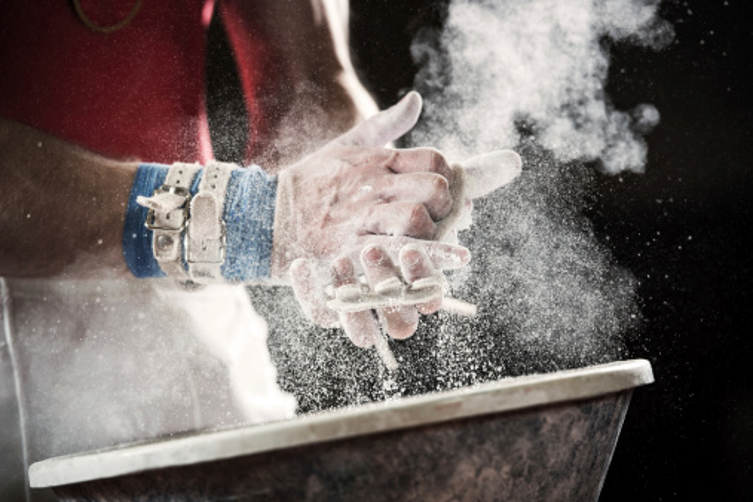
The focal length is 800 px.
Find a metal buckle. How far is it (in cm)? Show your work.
Location: (181, 207)
Edge pixels: (153, 229), (186, 189)
Size in pixels = √((186 - 153)² + (229 - 189)²) = 52 px
Real size ≈ 3.1 cm
Depth = focal length · real size / size in pixels = 800 · 3.1 / 52 = 47.7 cm
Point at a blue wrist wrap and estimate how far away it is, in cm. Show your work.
Location: (235, 214)
Edge pixels: (125, 223), (274, 223)
Size in pixels = 274 - 125 = 149 px
Real size ≈ 9.0 cm
Depth = focal length · real size / size in pixels = 800 · 9.0 / 149 = 48.3 cm
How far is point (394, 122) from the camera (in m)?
0.498
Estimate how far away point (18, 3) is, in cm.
46.6
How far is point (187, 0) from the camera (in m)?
0.577
